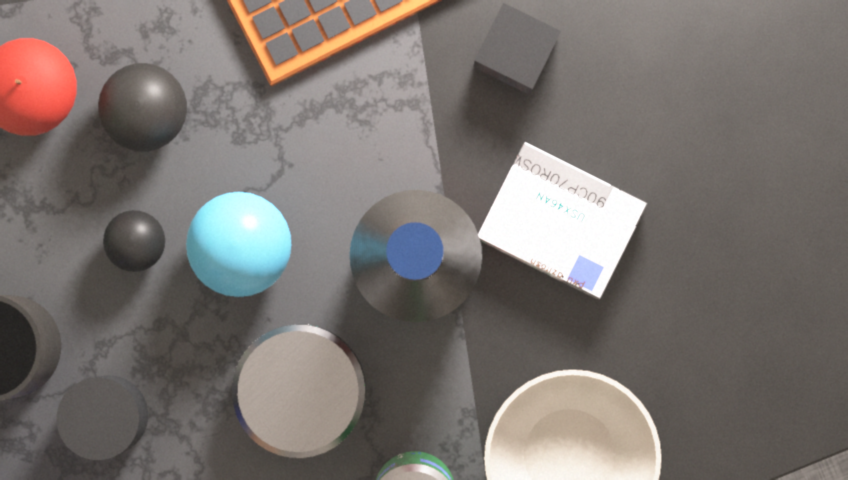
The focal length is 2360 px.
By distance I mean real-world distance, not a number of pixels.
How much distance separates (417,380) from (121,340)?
0.195m

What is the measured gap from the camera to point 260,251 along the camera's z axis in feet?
4.838

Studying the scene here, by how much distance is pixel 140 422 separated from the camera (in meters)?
1.492

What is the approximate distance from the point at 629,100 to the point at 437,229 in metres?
0.282

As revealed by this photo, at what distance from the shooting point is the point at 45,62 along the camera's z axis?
1489 mm

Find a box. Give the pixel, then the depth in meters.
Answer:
[561,221], 1.510 meters

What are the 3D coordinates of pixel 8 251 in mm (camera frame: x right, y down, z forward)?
(-271, 7, 1537)

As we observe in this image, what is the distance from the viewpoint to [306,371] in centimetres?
150.0

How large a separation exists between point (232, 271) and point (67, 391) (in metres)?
0.129

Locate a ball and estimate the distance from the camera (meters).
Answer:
[238,244], 1.470 meters

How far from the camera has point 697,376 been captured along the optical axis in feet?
5.041

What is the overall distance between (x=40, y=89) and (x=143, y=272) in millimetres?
140

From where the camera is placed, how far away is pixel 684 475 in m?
1.535

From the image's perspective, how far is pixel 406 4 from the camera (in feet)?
5.013

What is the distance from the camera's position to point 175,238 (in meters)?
1.537

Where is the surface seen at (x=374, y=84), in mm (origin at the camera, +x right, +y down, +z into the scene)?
(-32, -102, 1540)
